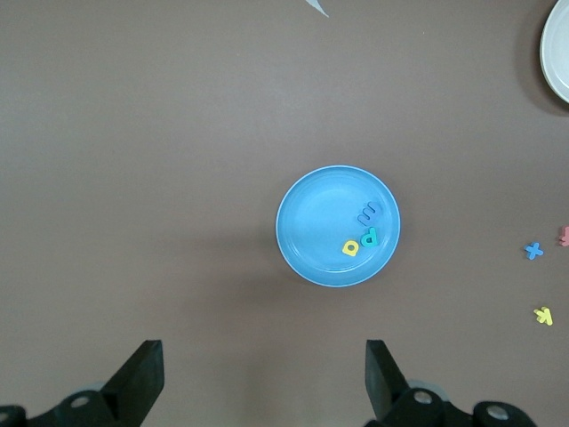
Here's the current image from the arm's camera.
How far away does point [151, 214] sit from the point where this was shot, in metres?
0.569 metres
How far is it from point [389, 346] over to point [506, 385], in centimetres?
22.9 centimetres
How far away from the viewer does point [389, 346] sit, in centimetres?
60.6 centimetres
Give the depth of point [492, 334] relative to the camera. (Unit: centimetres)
60.2 centimetres
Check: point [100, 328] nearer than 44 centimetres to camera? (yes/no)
No
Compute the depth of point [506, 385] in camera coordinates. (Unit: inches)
24.3 inches
